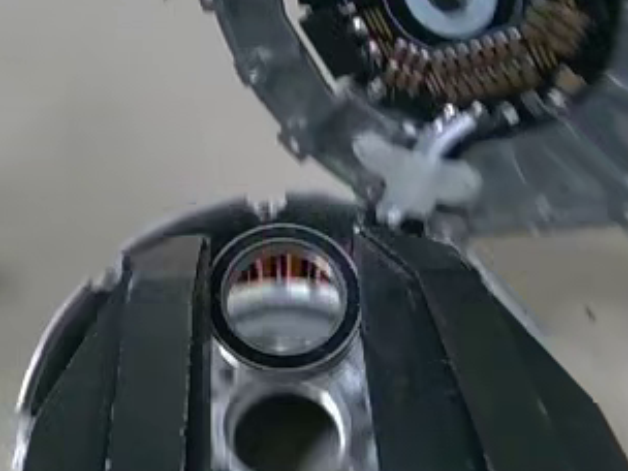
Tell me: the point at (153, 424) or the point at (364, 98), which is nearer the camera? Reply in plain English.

Closer: the point at (153, 424)

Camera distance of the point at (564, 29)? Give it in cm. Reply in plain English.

Its depth is about 12 centimeters.

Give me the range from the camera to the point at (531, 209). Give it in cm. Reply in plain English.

Around 14 centimeters.

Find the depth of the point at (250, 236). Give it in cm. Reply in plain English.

About 14 centimeters.

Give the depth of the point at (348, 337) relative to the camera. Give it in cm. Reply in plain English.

Looks like 13 centimeters.

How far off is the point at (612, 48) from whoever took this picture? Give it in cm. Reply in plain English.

Close to 12 centimeters.

